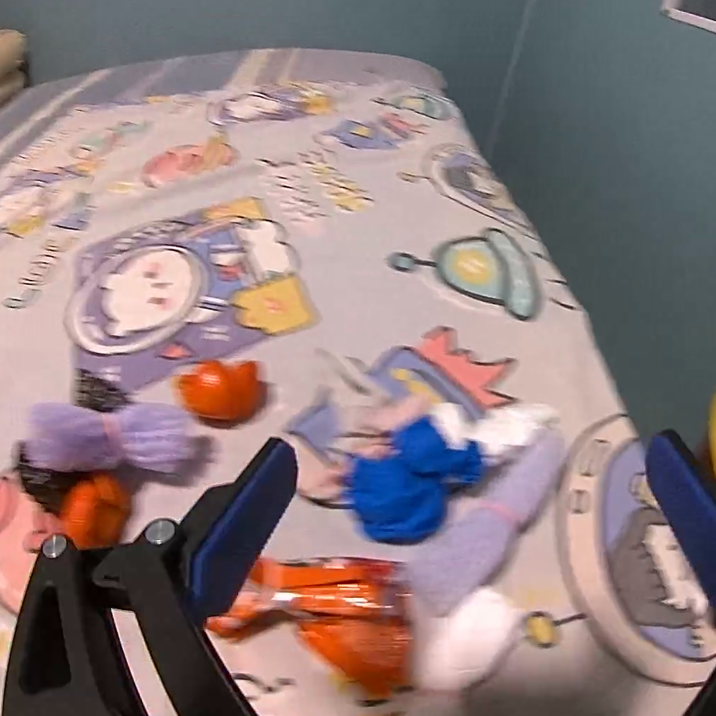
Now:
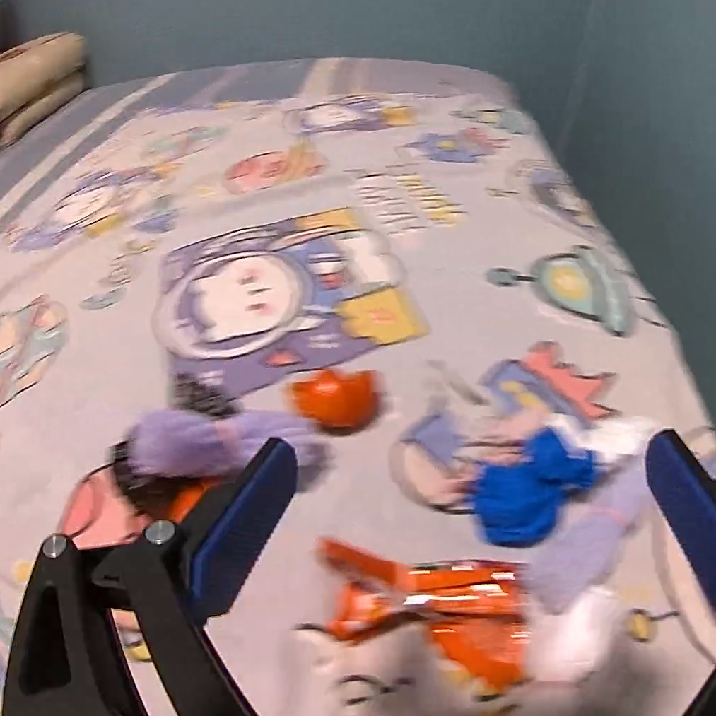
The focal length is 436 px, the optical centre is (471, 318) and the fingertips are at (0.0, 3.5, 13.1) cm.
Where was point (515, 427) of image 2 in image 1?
[393, 417]
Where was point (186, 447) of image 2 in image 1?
[75, 440]
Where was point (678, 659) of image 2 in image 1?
[588, 666]
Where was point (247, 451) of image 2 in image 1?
[132, 443]
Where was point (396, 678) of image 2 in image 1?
[276, 678]
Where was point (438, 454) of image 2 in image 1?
[318, 446]
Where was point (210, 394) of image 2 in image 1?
[108, 389]
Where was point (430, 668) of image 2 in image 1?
[306, 670]
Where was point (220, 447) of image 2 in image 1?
[106, 439]
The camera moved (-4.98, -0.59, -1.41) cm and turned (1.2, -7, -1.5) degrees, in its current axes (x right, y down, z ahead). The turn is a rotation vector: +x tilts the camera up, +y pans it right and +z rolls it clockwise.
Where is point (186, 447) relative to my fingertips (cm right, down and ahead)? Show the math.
Same point in image 1: (75, 440)
Lens distortion: too large to triangulate
Estimated depth ~ 21.4 cm
Right of the camera ~ -17.2 cm
Down from the camera ~ 7.8 cm
From the fingertips = (right, down, depth) - fingertips = (-17.2, 7.8, 21.4) - (0.0, 3.5, 13.1) = (-17.2, 4.3, 8.3) cm
Would the fingertips close on that exact spot? no
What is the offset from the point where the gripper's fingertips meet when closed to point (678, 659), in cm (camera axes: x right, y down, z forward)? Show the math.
Same point in image 1: (588, 666)
Lens distortion: too large to triangulate
Estimated depth ~ 20.3 cm
Right of the camera ~ 14.3 cm
Down from the camera ~ 23.4 cm
From the fingertips = (right, down, depth) - fingertips = (14.3, 23.4, 20.3) - (0.0, 3.5, 13.1) = (14.3, 19.9, 7.2) cm
Would the fingertips close on that exact spot? no
